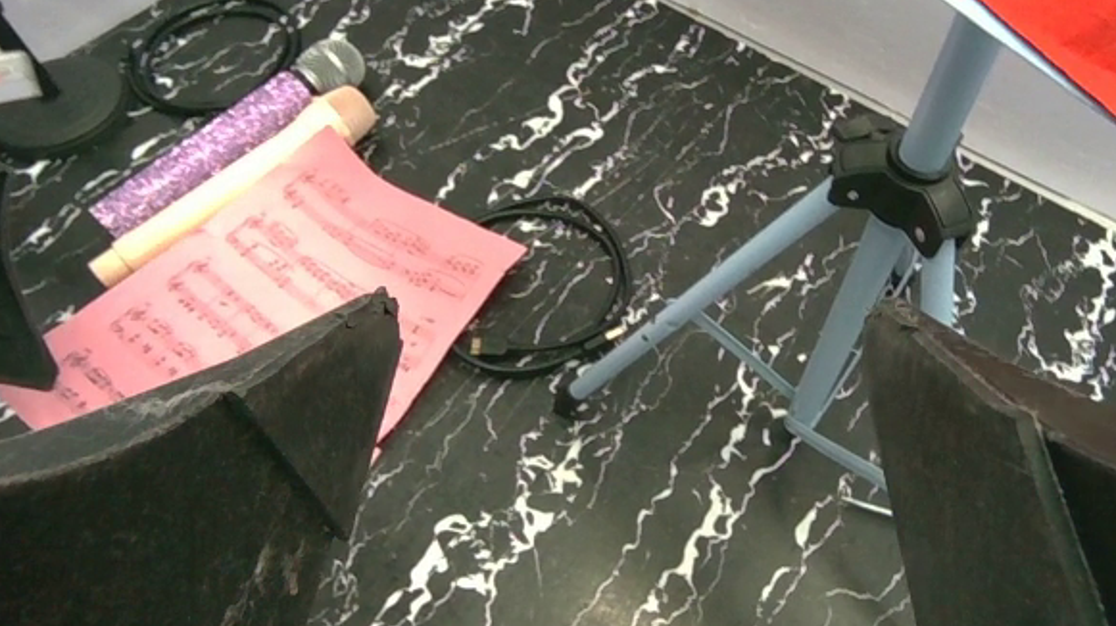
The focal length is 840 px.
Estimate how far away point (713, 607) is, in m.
0.509
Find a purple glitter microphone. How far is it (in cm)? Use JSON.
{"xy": [329, 66], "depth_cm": 69.8}
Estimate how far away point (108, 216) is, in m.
0.616
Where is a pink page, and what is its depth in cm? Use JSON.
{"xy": [323, 235], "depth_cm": 65.0}
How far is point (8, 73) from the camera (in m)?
0.418
